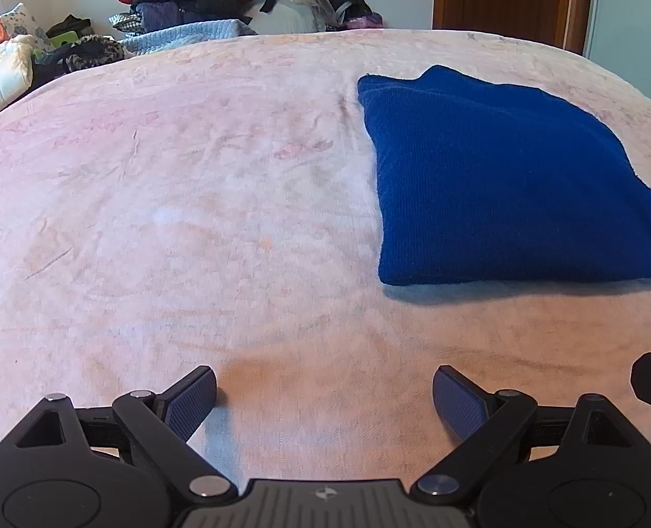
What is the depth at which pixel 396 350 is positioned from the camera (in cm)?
15.9

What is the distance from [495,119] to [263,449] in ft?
0.779

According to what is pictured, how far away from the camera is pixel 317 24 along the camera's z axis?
1.705 meters

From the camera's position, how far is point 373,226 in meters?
0.219

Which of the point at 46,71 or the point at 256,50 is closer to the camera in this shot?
the point at 256,50

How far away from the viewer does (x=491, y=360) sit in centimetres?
15.2

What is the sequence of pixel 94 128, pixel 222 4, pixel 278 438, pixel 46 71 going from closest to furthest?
pixel 278 438 → pixel 94 128 → pixel 46 71 → pixel 222 4

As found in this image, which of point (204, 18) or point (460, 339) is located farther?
point (204, 18)

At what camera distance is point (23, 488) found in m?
0.043

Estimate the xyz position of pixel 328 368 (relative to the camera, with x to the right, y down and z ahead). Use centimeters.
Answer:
(0.1, 4.2, 15.5)

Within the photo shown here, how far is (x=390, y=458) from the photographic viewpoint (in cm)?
12.6

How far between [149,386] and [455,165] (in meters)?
0.188

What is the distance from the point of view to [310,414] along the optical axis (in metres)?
0.140

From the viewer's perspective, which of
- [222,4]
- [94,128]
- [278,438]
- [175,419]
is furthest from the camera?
[222,4]

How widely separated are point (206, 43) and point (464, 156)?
653 mm

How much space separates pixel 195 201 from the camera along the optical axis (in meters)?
0.246

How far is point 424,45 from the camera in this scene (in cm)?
56.8

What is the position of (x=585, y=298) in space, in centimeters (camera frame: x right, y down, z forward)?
(13.6, 1.7, 17.2)

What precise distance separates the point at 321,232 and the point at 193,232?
0.076m

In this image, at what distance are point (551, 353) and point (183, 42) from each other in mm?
986

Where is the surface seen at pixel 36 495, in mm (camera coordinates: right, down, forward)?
(-48, 38, 43)

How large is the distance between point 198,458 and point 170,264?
156 mm

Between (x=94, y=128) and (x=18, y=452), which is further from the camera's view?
(x=94, y=128)
